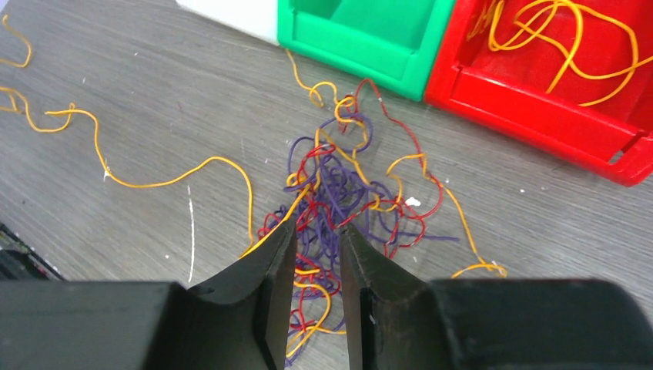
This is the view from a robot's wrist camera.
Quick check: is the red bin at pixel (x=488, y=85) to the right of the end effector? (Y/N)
Y
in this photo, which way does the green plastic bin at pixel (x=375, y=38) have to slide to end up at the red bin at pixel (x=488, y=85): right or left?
Right
